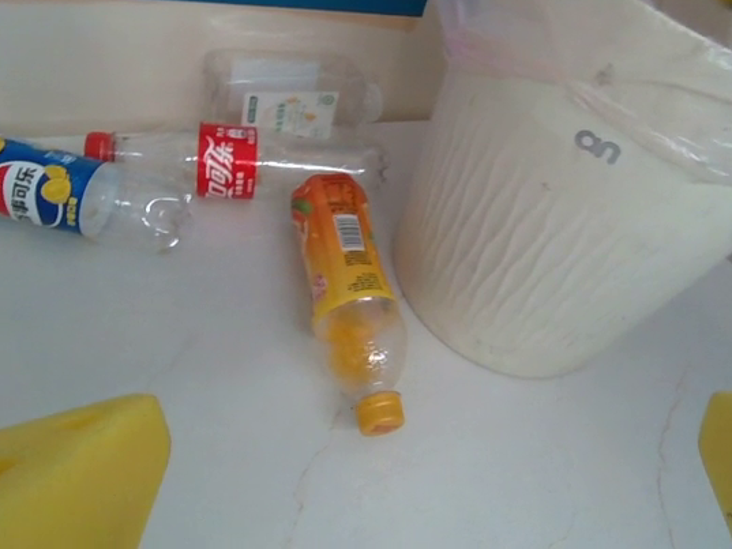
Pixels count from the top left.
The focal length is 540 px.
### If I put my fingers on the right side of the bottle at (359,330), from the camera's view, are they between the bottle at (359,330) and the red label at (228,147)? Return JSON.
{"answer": "no"}

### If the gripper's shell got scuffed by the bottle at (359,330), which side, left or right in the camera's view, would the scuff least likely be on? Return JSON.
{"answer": "right"}

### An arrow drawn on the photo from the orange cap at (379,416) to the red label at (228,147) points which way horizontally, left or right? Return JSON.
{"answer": "left"}

